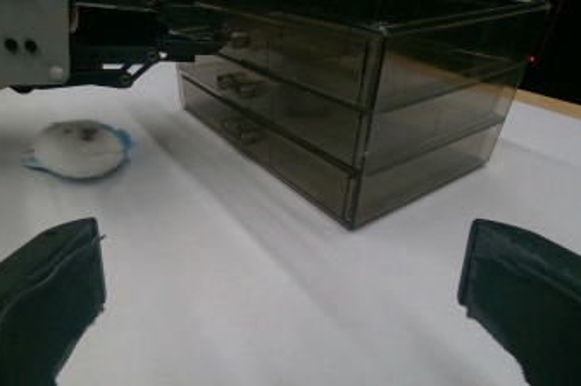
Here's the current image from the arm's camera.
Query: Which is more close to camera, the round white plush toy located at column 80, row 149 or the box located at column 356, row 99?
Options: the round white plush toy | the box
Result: the box
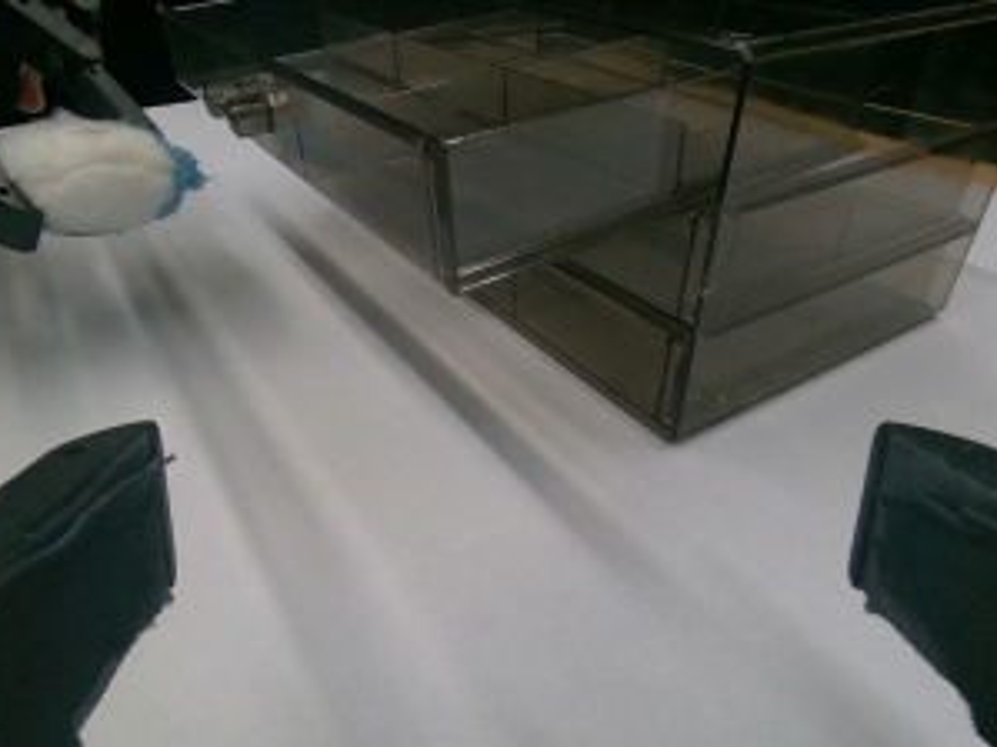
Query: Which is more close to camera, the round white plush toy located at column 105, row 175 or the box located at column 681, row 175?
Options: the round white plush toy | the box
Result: the box
